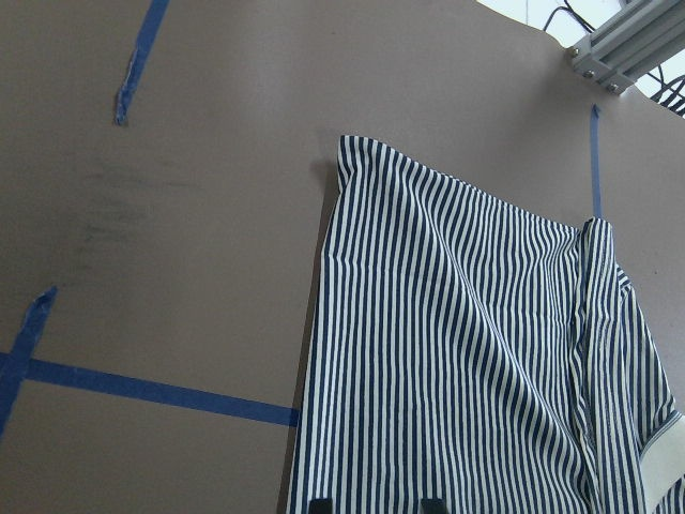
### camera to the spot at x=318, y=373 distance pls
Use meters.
0.300 meters.

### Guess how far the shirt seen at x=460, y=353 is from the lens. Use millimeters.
346 millimeters from the camera.

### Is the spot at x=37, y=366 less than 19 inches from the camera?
Yes.

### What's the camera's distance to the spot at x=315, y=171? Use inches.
Somewhere near 13.6 inches.

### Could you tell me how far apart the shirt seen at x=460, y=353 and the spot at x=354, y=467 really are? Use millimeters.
Around 108 millimeters, point to point.

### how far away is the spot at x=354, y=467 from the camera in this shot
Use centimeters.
The spot at x=354, y=467 sits about 29.1 centimeters away.

